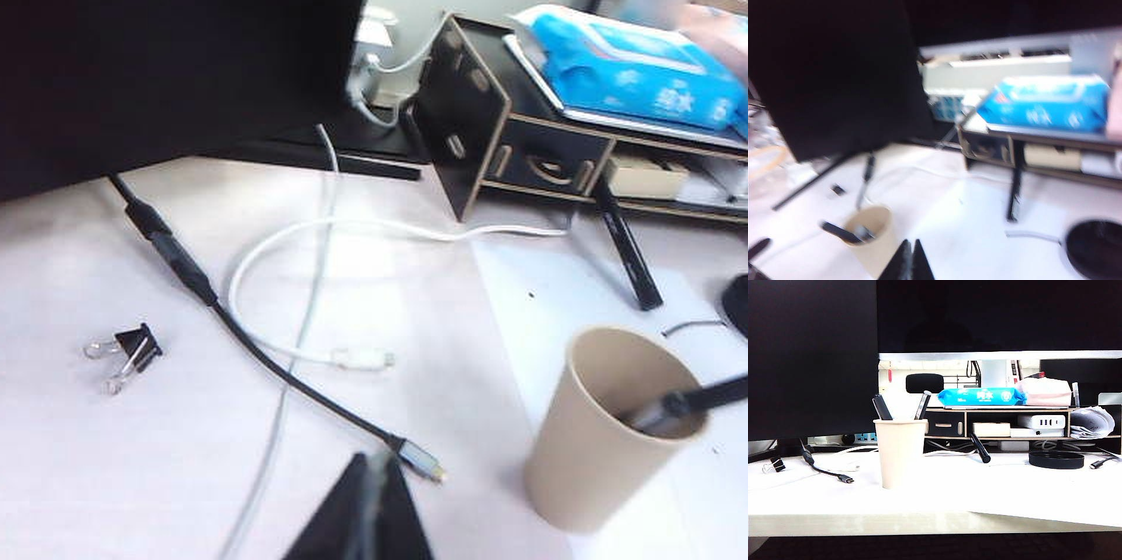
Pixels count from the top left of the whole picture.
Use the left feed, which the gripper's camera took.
how far left or right do the fingers have to go to be in line with the cup located at (611, 430)
Options: 8 centimeters to the right | 8 centimeters to the left
=> 8 centimeters to the right
